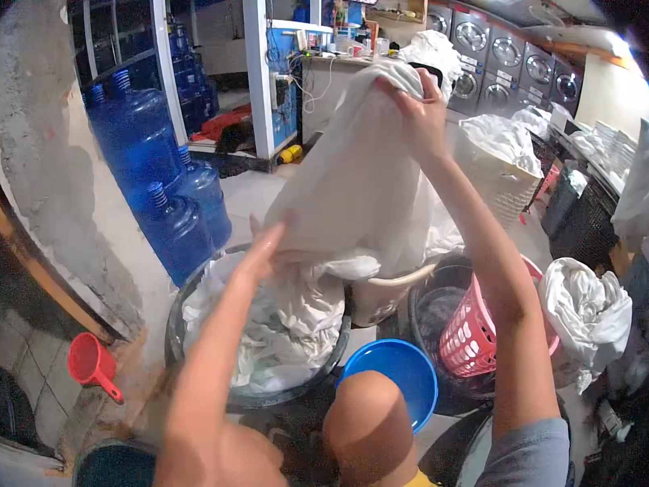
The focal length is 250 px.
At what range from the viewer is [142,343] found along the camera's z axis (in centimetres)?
57.5

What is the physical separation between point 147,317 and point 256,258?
1.721ft

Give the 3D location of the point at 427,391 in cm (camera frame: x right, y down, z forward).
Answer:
(28.9, 39.5, 54.9)

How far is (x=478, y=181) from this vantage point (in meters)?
0.734

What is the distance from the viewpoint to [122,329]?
0.505m

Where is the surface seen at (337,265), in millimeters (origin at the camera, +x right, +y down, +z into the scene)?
(26, 43, 494)

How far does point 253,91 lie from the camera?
1138mm

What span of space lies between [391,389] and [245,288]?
267 mm

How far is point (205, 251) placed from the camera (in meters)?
0.816

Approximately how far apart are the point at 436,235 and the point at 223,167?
143.2 centimetres

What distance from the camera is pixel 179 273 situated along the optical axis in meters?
0.741

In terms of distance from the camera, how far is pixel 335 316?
0.642 m

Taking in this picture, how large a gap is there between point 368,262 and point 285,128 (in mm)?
1297

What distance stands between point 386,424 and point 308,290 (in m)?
0.351

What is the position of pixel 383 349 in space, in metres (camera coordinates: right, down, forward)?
(0.153, 0.266, 0.580)

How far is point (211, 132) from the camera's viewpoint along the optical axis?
1.688 m

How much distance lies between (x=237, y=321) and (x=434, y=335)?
2.597 ft

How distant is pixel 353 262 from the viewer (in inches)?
19.34
